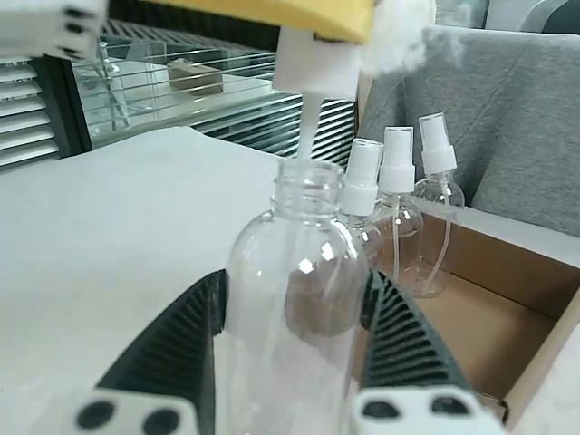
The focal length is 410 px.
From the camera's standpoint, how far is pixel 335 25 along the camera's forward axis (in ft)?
0.282

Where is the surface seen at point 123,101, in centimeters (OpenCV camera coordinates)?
(-31.8, -21.2, 74.8)

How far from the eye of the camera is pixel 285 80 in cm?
10.0

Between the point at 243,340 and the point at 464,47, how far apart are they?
43.4cm

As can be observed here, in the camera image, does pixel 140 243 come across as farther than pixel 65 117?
No

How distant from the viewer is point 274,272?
0.118 meters

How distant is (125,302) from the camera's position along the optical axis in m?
0.348

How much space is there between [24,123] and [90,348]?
44.4 cm

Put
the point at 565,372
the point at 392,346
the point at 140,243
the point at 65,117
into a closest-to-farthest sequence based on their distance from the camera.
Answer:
the point at 392,346, the point at 565,372, the point at 140,243, the point at 65,117

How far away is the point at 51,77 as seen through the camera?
59.3 centimetres

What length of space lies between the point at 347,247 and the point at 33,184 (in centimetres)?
56.8

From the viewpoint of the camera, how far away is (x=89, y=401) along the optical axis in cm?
7.1

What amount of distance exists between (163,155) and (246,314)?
1.948ft

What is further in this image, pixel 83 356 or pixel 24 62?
pixel 24 62

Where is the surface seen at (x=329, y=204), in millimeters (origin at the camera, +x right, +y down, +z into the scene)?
(9, -4, 119)

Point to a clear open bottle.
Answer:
(290, 273)

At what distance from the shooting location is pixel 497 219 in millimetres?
464

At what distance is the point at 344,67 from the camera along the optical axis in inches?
3.80
